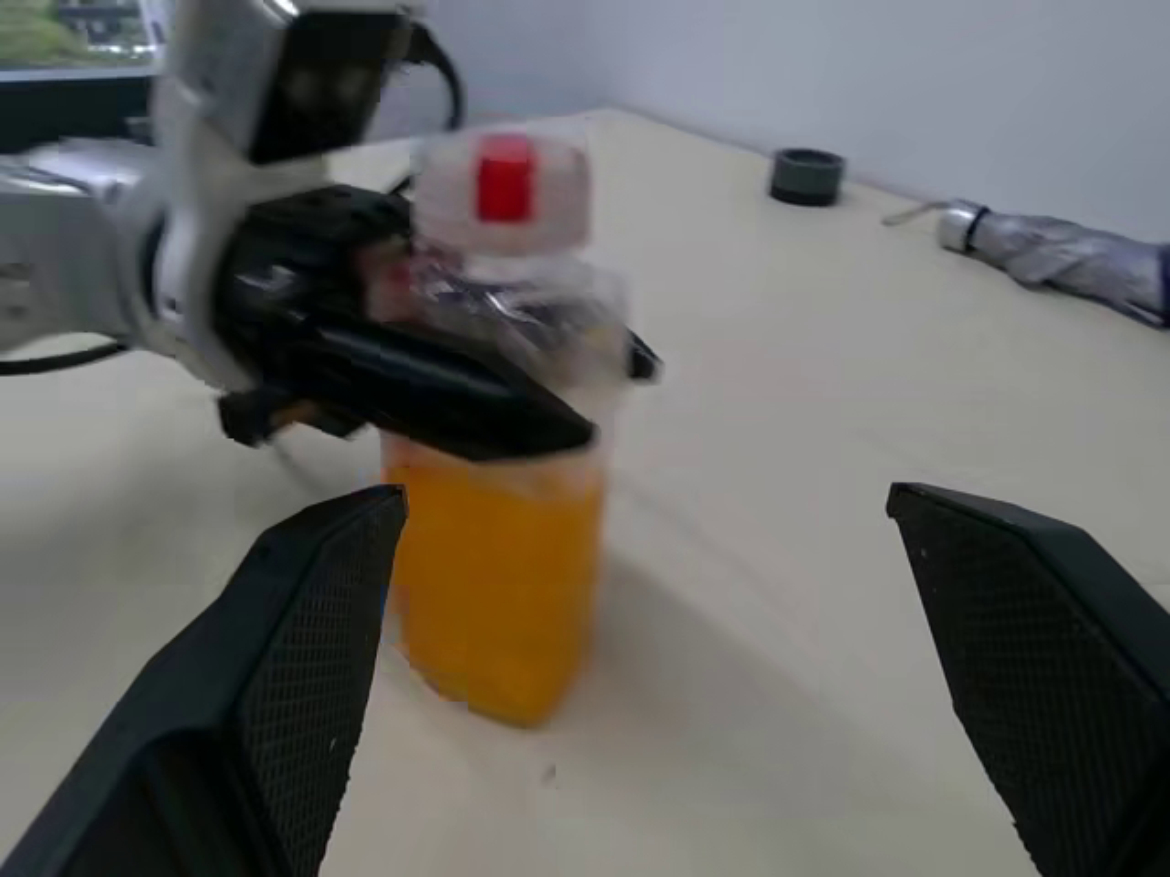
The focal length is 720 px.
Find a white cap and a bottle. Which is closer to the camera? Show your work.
White cap: pixel (498, 192), depth ≈ 14.6 cm
Bottle: pixel (514, 516), depth ≈ 16.7 cm
Depths: 14.6 < 16.7
Closer: white cap
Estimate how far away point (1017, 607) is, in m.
0.07
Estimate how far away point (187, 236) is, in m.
0.17
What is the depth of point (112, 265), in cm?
19.3
